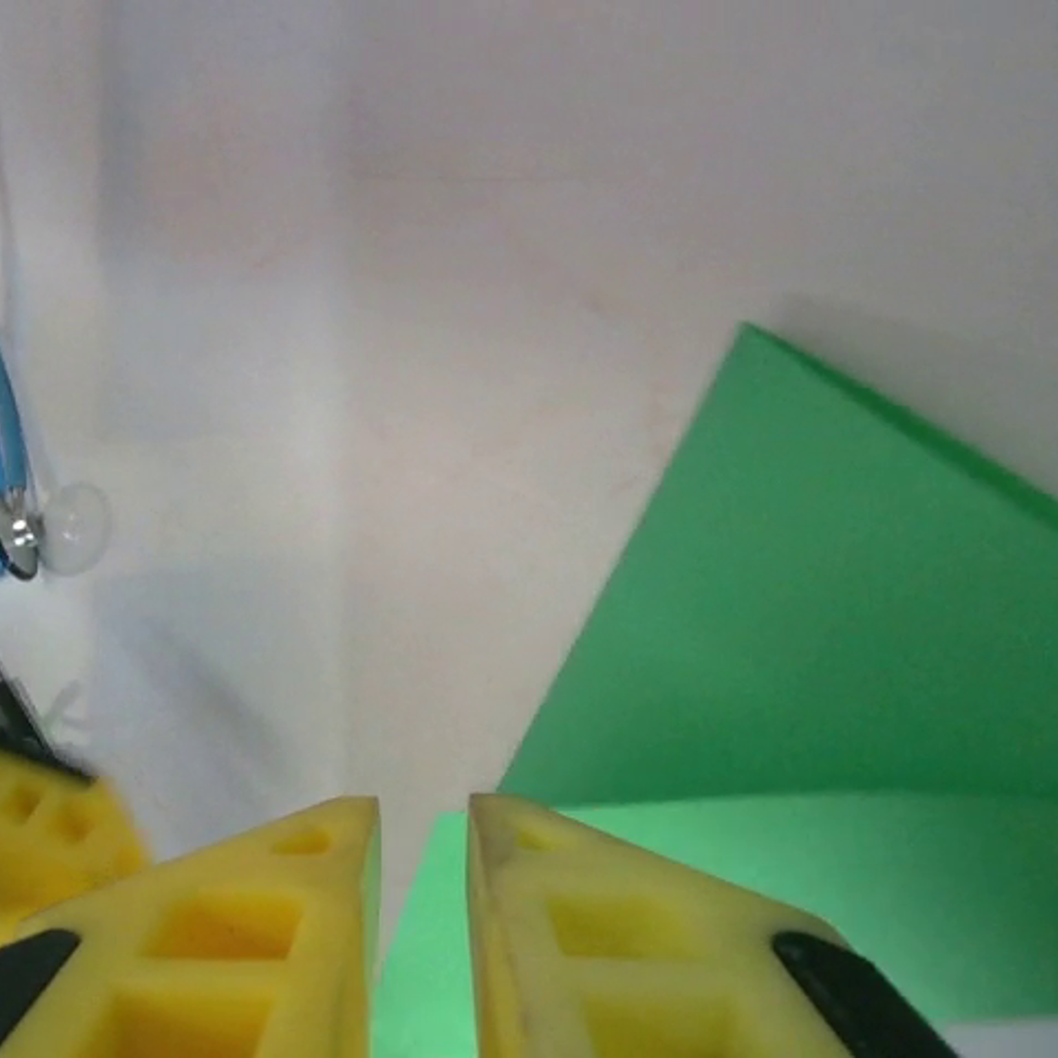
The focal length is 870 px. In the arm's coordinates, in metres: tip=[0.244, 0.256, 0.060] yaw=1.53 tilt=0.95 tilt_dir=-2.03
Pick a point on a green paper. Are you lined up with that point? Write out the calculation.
Green paper: at (858, 640)
Going straight down, the gripper lands at: (707, 733)
Offset right in the picture ≈ 0.021 m
Offset up in the picture ≈ 0.019 m
Picture right, in the arm's axes = (cos(yaw), sin(yaw)) = (cos(1.53), sin(1.53)) = (0.041, 0.999)
Picture up, in the arm's axes = (-sin(yaw), cos(yaw)) = (-0.999, 0.041)
Move = offset right × picture right + offset up × picture up = 0.021 × (0.041, 0.999) + 0.019 × (-0.999, 0.041) = (-0.018, 0.022) m
Target = tip + move = (0.244, 0.256) + (-0.018, 0.022) = (0.226, 0.278) m
Distance to move = √((-0.018)² + 0.022²) = 0.028 m
Lined up (within 0.02 m)? 0.028 ≥ 0.02, so no
